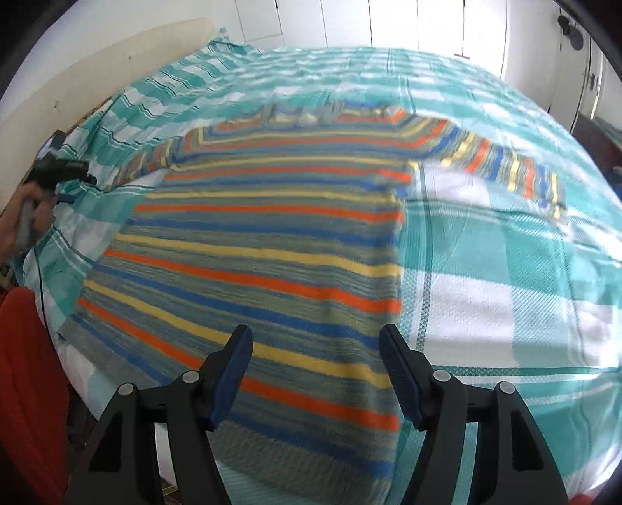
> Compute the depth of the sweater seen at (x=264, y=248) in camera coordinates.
approximately 197 millimeters
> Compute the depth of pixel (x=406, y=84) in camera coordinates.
approximately 434 millimeters
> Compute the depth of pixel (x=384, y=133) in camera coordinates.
approximately 296 millimeters
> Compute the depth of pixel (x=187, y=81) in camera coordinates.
approximately 665 millimeters
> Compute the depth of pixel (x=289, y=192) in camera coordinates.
approximately 239 millimeters
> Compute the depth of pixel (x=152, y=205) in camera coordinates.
approximately 276 millimeters
